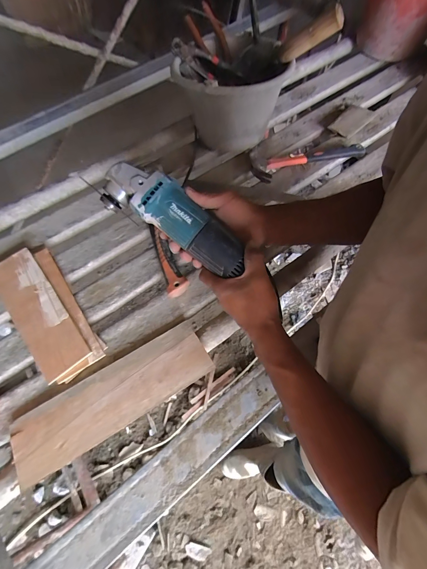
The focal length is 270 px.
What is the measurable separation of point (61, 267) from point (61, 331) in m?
0.139

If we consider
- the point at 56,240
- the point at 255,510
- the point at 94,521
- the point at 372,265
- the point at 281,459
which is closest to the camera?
the point at 372,265

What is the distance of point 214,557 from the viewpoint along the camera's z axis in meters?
1.065

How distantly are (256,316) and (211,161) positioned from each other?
19.17 inches

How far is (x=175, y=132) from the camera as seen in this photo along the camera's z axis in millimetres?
699

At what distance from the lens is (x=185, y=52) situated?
1.884ft

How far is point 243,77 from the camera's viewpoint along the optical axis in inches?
23.24

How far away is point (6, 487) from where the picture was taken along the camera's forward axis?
1.235 ft

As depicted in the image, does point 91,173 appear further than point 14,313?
Yes

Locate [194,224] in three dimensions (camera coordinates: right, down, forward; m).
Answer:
(-0.025, -0.080, 0.368)

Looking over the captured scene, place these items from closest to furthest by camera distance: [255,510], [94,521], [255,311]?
[255,311] → [94,521] → [255,510]

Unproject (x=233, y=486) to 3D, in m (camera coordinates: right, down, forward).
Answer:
(0.083, 0.848, 1.151)

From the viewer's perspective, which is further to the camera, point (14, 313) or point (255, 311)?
point (14, 313)

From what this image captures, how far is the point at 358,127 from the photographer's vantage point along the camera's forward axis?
0.675m

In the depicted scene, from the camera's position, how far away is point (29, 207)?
610mm

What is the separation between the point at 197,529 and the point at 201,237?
1.269 metres

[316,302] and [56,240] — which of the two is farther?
[316,302]

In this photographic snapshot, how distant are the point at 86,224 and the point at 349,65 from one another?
2.882 feet

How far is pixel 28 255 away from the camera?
1.756ft

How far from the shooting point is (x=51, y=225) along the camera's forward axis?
58.1 centimetres

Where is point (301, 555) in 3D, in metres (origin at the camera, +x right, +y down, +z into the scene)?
(0.347, 1.065, 1.077)

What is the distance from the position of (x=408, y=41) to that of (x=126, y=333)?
104.2cm

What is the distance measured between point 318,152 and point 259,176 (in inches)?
6.27
